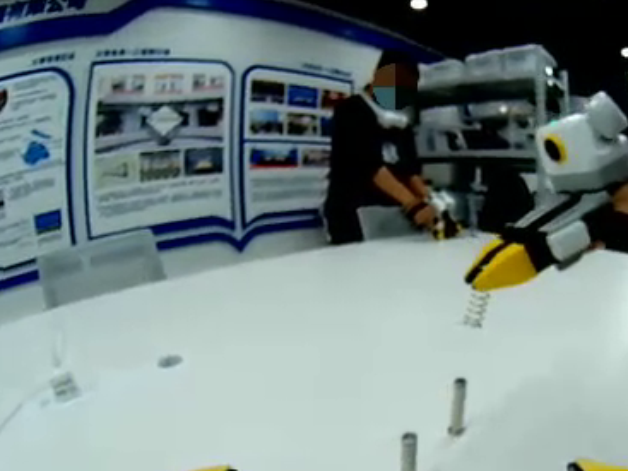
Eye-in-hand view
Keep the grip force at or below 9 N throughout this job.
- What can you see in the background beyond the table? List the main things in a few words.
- Wall display panels, a person, shelves with bins, a chair
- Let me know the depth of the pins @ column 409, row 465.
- about 21 cm
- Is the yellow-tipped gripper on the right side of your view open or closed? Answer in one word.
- Closed
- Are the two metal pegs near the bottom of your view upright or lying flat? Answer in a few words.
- Standing upright
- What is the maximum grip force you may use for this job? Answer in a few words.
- 9 N
